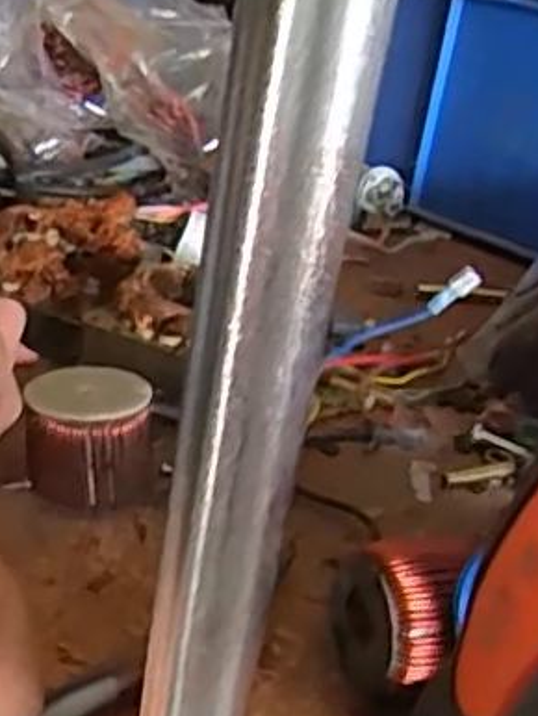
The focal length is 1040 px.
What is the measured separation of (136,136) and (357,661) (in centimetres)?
54.9

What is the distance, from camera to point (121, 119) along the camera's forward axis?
813 mm

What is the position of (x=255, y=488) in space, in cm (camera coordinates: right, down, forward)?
(-0.2, 1.6, 12.3)

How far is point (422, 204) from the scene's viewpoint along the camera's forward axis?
2.735 feet

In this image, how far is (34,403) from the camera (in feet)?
1.312

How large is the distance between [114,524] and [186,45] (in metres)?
0.560

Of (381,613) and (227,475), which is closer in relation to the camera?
(227,475)

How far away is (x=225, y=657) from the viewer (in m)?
0.134

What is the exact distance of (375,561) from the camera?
330 millimetres

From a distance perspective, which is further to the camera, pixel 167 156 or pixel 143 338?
pixel 167 156

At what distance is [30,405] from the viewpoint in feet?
1.313

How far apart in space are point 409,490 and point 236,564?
0.346 meters

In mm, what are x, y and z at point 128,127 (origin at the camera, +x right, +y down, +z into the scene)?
(-108, -175, 805)

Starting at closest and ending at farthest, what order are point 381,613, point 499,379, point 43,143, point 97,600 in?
point 381,613 < point 97,600 < point 499,379 < point 43,143

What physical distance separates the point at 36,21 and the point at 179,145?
15.5 cm

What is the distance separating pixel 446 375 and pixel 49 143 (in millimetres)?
366

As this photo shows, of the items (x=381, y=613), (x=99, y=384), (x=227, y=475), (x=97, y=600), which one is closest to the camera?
(x=227, y=475)

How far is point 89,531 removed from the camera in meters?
0.403

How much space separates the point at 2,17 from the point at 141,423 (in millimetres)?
512

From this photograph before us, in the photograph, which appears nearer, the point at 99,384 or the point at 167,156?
the point at 99,384

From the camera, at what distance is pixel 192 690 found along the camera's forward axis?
13.3 centimetres

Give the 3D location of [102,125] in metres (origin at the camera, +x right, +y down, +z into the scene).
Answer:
(-0.135, -0.187, 0.850)

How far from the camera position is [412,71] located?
2.754 ft
